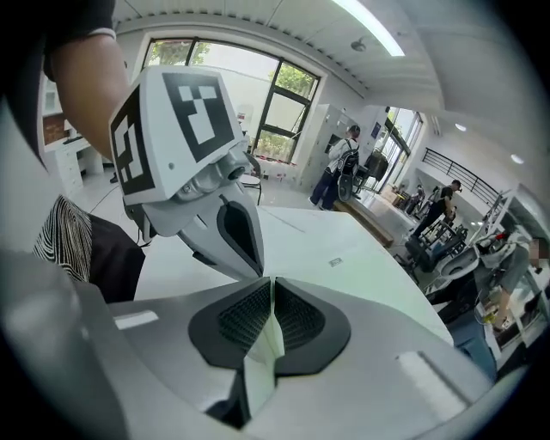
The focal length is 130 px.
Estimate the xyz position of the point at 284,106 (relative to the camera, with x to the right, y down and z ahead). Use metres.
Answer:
(0.204, -2.346, 2.328)

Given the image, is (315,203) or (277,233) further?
(315,203)

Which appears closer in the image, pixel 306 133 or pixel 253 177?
pixel 253 177

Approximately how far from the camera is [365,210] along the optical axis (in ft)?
8.463

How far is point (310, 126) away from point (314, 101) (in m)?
0.658

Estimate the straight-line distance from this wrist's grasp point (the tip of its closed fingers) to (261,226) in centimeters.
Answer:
23.1

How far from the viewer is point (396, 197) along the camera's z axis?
424.9 centimetres

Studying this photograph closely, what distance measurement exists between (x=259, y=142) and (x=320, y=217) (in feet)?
9.287

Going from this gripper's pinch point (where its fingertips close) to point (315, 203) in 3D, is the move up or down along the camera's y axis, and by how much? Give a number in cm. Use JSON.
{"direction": "up", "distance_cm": 29.9}

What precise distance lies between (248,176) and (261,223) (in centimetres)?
133.6

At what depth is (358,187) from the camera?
3.359 m

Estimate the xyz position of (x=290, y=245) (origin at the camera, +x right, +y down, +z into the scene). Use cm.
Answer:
(3.5, 7.1, 30.5)

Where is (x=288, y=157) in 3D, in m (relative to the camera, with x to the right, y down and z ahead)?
(0.324, -1.458, 3.104)

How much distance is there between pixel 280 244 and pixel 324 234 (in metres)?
0.161

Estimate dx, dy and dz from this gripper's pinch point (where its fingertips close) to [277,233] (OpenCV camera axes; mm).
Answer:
(11, -8, 222)

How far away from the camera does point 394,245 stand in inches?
78.04

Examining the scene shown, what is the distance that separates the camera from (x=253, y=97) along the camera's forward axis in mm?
2041

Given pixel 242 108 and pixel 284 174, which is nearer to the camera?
pixel 242 108

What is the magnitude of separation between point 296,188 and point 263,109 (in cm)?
181.4

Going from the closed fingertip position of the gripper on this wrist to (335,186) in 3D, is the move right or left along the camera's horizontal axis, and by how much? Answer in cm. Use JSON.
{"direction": "right", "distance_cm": 110.9}

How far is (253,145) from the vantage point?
8.584 ft

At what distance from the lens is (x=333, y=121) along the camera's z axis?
206.4 centimetres

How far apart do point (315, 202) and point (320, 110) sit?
72.39 inches

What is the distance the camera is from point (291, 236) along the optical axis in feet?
1.089

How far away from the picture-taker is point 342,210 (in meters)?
2.587

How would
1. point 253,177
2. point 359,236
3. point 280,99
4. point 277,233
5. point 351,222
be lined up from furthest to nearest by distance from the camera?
point 280,99 → point 253,177 → point 351,222 → point 359,236 → point 277,233

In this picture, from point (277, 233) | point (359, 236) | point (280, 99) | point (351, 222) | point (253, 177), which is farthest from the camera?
point (280, 99)
